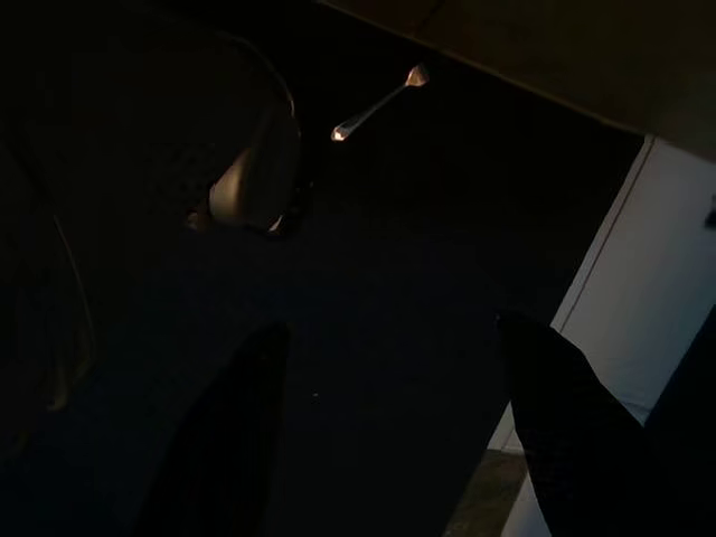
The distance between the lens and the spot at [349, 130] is 22in.
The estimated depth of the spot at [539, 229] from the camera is 24in.
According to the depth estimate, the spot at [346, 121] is 21in from the camera.
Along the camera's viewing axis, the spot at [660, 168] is 24in out.
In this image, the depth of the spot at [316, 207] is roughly 22in.
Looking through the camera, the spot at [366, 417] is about 26in away.
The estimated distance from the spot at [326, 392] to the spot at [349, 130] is 14in.
